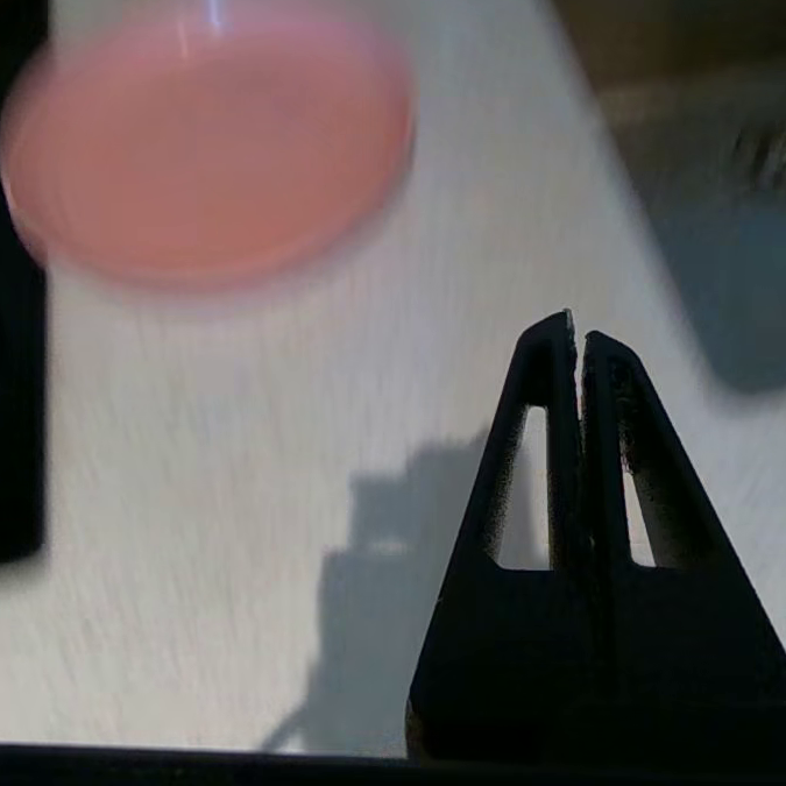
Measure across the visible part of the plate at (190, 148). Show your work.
Real size ≈ 20.8 cm
Edge pixels: (14, 218), (407, 62)
Size in the image = √((407 - 14)² + (218 - 62)²) = 423 px
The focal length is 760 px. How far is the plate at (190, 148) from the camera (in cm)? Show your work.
Depth = focal length × real size / size in the image = 760 × 20.8 / 423 = 37.4 cm
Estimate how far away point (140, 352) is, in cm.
33.3
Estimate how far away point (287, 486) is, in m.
0.305
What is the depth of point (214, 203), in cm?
37.4
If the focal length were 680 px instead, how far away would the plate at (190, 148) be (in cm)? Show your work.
Depth = focal length × real size / size in the image = 680 × 20.8 / 423 = 33.4 cm
